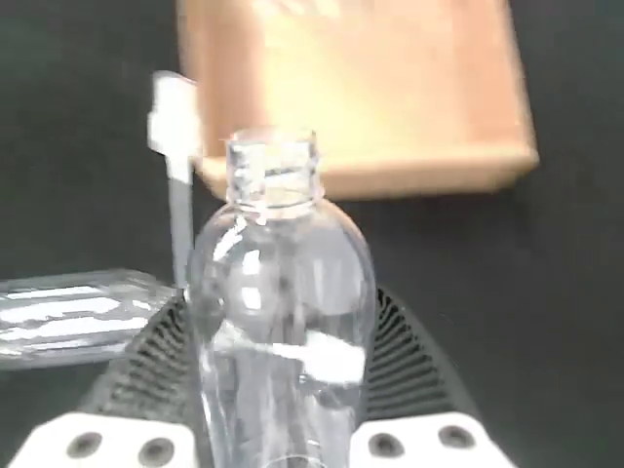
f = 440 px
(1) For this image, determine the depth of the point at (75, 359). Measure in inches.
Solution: Approximately 9.2 inches.
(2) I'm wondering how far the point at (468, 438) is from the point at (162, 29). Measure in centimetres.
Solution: Best guess: 26.4 centimetres.
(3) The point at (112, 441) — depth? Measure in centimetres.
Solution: Approximately 7.5 centimetres.
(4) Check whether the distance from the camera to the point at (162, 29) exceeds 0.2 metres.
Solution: yes
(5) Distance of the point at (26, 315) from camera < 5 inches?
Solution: no
